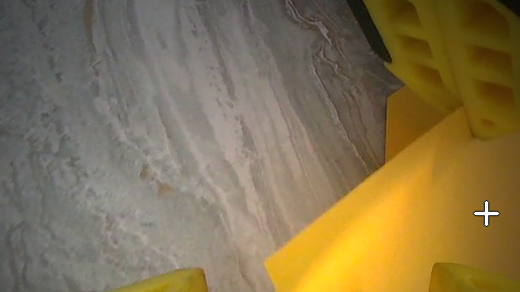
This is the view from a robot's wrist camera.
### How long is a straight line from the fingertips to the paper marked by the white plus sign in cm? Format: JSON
{"value_cm": 6.2}

